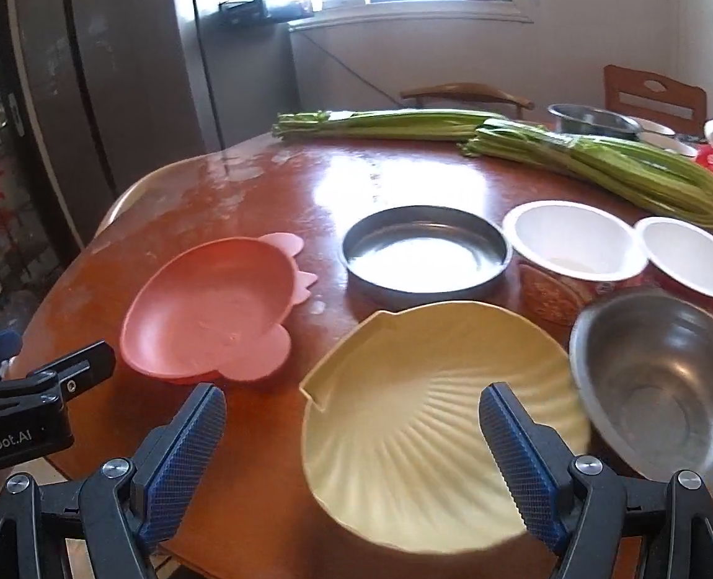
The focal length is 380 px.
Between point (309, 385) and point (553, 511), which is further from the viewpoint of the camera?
point (309, 385)

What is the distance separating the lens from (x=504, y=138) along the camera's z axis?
482 mm

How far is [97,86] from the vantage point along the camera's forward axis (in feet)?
2.888

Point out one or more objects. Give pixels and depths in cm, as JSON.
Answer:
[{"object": "pink plate", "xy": [214, 317], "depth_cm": 28.0}, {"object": "flat steel pan", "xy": [425, 248], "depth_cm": 33.1}, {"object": "round wooden table", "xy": [252, 512], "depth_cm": 16.3}, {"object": "steel bowl", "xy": [673, 388], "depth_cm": 17.7}, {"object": "yellow shell plate", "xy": [425, 419], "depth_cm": 19.4}]

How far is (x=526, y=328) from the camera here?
0.210m

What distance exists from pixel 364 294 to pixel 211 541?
201mm

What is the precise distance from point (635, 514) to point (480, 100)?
1.410 metres

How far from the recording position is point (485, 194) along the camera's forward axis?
0.412m

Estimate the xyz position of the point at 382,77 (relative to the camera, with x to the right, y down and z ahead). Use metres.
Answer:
(0.098, -0.809, 1.299)

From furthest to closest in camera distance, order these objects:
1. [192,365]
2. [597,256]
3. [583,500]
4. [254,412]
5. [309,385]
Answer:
[597,256]
[192,365]
[254,412]
[309,385]
[583,500]

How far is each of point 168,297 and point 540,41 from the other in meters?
1.431

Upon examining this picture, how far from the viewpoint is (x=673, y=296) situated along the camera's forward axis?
0.610ft

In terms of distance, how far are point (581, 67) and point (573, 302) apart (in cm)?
135.6

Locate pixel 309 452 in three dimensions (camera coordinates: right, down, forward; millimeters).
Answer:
(-21, 75, 164)

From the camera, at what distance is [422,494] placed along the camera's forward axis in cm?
16.0

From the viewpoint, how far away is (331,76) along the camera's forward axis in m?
1.340

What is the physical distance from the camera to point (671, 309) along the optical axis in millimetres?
185
